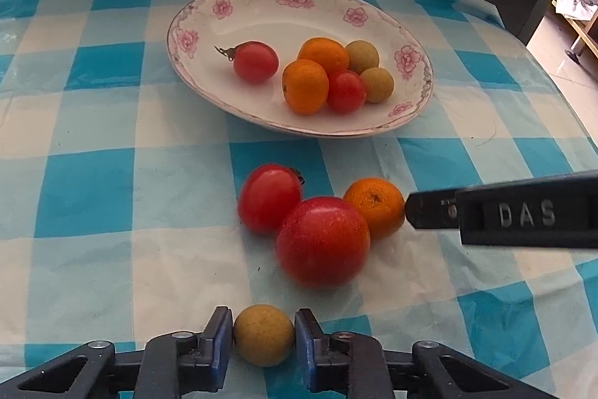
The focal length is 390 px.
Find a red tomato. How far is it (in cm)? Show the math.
Pixel: (271, 191)
Edges: (244, 224), (291, 168)
Size in pixels = √((291 - 244)² + (224 - 168)²) = 73 px
Real size ≈ 3.6 cm
Depth = focal length × real size / size in pixels = 390 × 3.6 / 73 = 19.2 cm
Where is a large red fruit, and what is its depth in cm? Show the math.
Pixel: (322, 242)
Edges: (290, 276), (356, 210)
Size in pixels = √((356 - 290)² + (276 - 210)²) = 93 px
Real size ≈ 4.1 cm
Depth = focal length × real size / size in pixels = 390 × 4.1 / 93 = 17.2 cm
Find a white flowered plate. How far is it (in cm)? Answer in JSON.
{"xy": [280, 14], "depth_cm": 27.9}
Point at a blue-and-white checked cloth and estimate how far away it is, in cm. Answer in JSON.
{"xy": [59, 200], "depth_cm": 18.9}
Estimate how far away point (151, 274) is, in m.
0.178
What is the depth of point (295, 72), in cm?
21.1
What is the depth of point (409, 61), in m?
0.248
